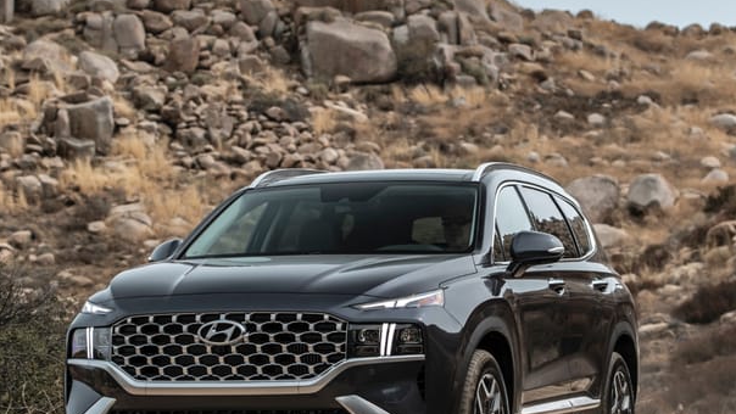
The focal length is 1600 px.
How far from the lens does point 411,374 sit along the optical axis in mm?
7611

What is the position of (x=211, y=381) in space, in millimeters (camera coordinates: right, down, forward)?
(-741, 827, 7590)

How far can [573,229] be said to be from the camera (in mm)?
10742

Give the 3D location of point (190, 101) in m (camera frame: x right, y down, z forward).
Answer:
(-4.22, -2.51, 38.25)

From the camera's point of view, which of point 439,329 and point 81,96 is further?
point 81,96

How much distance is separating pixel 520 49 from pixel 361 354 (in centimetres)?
3942

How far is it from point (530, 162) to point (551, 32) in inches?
549

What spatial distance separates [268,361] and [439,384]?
0.82 metres

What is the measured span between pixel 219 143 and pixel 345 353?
2943cm

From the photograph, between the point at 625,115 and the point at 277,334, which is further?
the point at 625,115

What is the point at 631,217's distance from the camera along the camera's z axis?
34122mm

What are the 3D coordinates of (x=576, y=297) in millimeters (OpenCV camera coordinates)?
(1290, 560, 9890)

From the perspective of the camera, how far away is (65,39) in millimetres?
41178

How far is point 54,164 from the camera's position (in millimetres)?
33604

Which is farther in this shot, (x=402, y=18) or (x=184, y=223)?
(x=402, y=18)

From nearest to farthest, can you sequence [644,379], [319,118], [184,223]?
[644,379] → [184,223] → [319,118]

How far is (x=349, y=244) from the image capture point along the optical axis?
353 inches

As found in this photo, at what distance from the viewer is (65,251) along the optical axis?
3019cm

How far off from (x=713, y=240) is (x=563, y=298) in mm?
22199

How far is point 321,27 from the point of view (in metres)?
42.8

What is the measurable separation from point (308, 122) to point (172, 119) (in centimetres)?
337

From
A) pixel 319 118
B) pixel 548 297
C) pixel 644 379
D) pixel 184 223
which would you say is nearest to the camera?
pixel 548 297

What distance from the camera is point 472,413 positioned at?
309 inches
